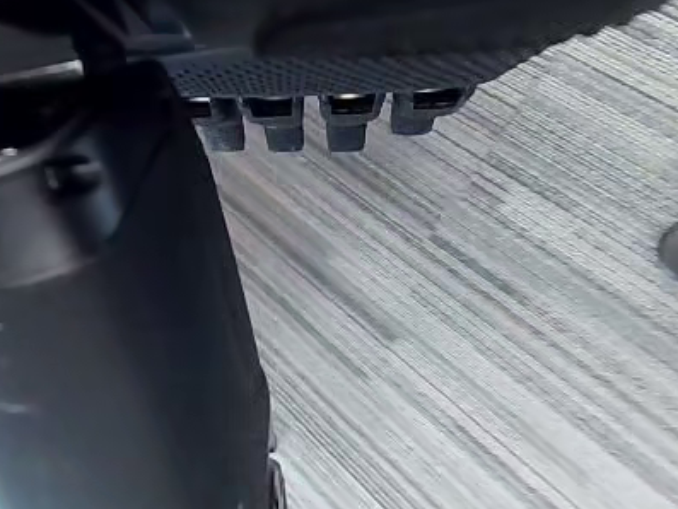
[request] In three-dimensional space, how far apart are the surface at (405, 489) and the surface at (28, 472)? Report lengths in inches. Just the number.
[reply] 28.0
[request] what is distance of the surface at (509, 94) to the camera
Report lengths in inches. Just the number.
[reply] 23.4
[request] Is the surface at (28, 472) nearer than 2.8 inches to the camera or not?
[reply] yes
